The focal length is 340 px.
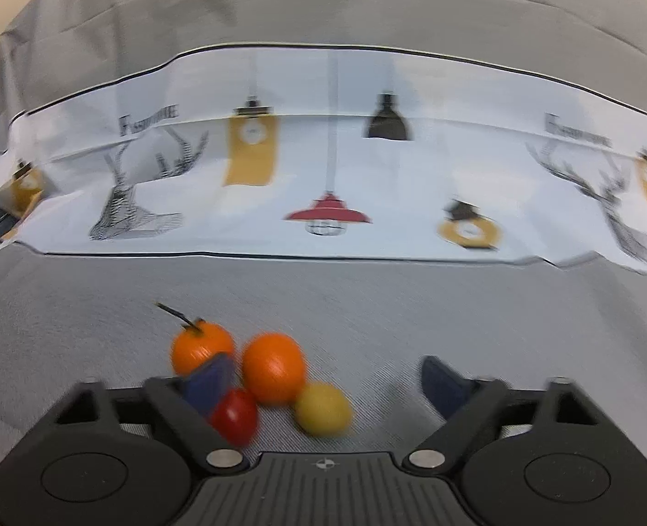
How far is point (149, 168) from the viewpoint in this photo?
0.391m

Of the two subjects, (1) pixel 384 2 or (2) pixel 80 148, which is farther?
(2) pixel 80 148

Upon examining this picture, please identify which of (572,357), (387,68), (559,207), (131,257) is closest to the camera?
(572,357)

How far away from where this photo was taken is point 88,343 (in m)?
0.203

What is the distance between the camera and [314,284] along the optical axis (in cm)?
25.6

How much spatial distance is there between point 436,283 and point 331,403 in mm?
138

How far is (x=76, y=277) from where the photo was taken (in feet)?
0.885

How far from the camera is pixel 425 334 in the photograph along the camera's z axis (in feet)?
0.684

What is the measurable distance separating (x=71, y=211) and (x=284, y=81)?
1.078 feet

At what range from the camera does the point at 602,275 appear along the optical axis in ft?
0.772

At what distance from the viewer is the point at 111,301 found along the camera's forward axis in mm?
241

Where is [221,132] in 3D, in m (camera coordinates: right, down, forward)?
(-0.126, -0.162, 0.392)

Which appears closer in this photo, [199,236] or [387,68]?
[199,236]

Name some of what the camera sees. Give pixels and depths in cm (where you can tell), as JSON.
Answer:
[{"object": "printed band", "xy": [330, 177]}, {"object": "grey sheet", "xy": [422, 301], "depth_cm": 23.5}]

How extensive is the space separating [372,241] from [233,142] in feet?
0.747

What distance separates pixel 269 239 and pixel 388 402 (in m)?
0.186

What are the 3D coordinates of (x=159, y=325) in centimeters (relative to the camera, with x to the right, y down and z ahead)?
(-11.6, 4.3, 22.2)

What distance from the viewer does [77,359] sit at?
0.625ft
